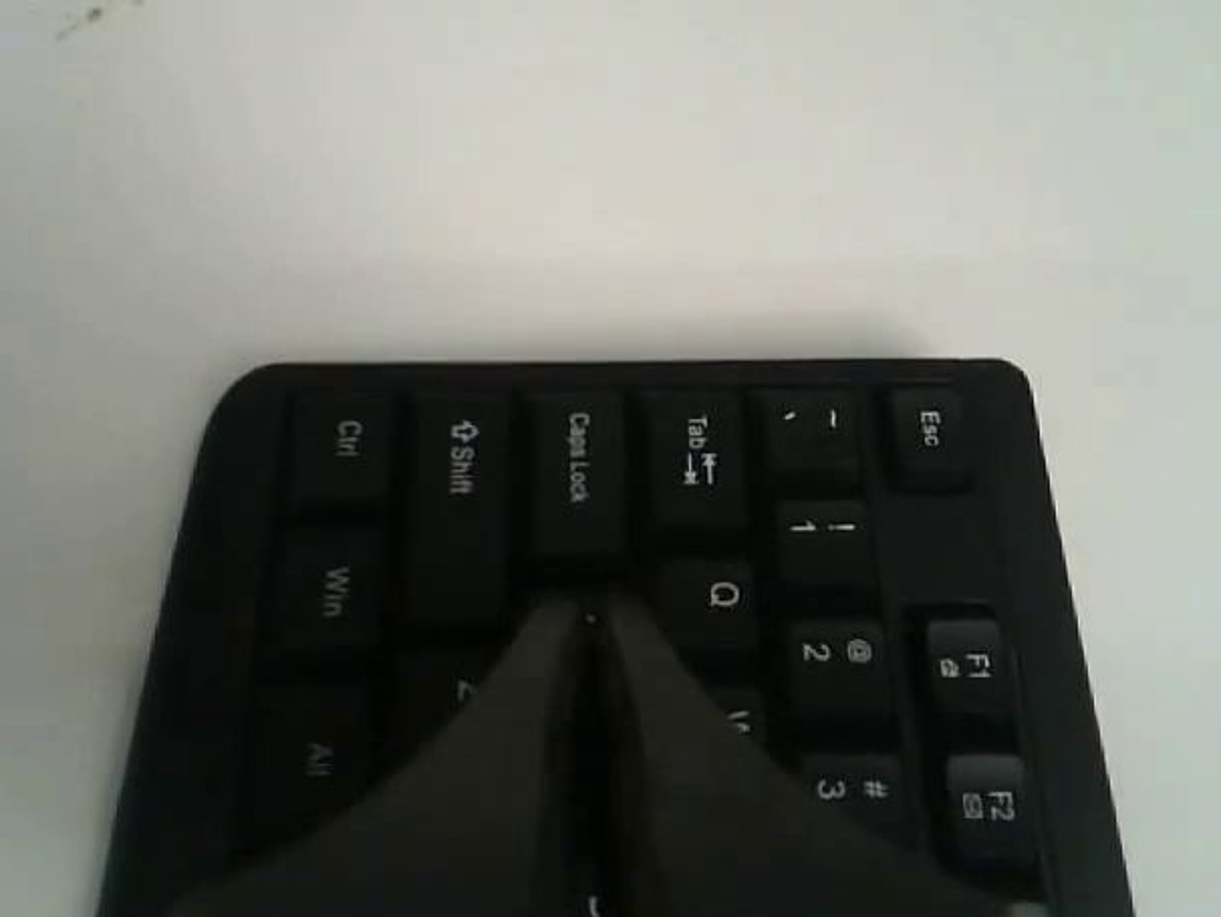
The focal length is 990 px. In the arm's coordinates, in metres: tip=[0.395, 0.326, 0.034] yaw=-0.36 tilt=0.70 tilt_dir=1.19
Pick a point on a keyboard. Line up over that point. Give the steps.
Keyboard: pixel (833, 533)
Going straight down, the gripper lands at: (574, 739)
Error right in the picture ≈ 0.039 m
Error up in the picture ≈ 0.031 m
Picture right, in the arm's axes = (cos(yaw), sin(yaw)) = (cos(-0.36), sin(-0.36)) = (0.936, -0.352)
Picture up, in the arm's axes = (-sin(yaw), cos(yaw)) = (0.352, 0.936)
Move = error right * picture right + error up * picture up = 0.039 * (0.936, -0.352) + 0.031 * (0.352, 0.936) = (0.047, 0.015) m
Target = tip + move = (0.395, 0.326) + (0.047, 0.015) = (0.442, 0.341) m
Distance to move = sqrt(0.047^2 + 0.015^2) = 0.049 m
Lined up before moving (within 0.02 m)? 0.049 >= 0.02, so no
